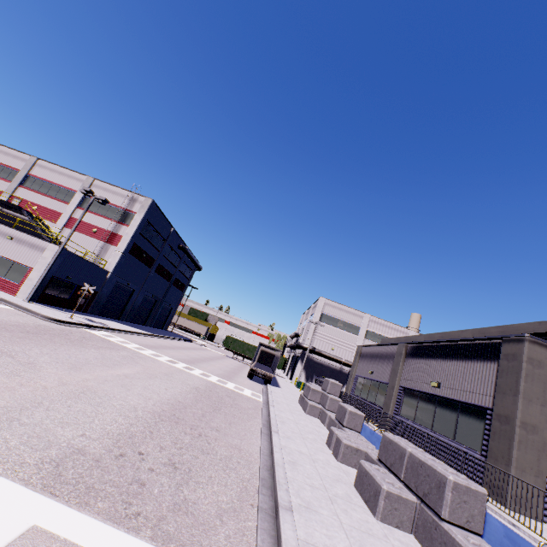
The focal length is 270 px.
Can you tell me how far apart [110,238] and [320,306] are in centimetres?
3242

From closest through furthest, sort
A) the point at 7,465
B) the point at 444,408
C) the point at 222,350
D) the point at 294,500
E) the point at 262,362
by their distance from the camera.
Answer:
the point at 7,465 → the point at 294,500 → the point at 444,408 → the point at 262,362 → the point at 222,350

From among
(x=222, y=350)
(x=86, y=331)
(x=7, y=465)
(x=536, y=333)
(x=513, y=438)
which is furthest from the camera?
(x=222, y=350)

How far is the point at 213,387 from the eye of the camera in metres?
17.7

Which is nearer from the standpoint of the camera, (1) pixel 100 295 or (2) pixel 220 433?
(2) pixel 220 433

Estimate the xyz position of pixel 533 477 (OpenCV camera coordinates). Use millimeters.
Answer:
(7415, 5808, 7793)

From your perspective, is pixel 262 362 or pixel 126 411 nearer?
pixel 126 411

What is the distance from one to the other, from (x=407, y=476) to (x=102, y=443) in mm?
8472

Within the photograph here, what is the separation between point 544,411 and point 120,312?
40.1 meters

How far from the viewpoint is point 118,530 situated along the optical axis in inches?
164

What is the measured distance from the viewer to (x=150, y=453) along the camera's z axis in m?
6.74

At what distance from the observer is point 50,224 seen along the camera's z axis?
32344 millimetres

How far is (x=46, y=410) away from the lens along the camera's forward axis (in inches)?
269

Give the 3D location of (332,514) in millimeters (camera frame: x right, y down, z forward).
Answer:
(1413, 5828, 6602)

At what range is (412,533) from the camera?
7.23 metres

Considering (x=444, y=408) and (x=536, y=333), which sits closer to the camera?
(x=444, y=408)

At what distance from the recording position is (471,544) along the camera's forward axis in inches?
229

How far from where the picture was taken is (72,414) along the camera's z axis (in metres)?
7.12

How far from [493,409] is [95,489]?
11350mm

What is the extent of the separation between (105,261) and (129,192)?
30.0ft

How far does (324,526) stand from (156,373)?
39.8 ft

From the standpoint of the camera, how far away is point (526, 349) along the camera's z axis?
8773 millimetres

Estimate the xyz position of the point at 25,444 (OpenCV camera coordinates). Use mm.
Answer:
(-4812, 3305, 5301)
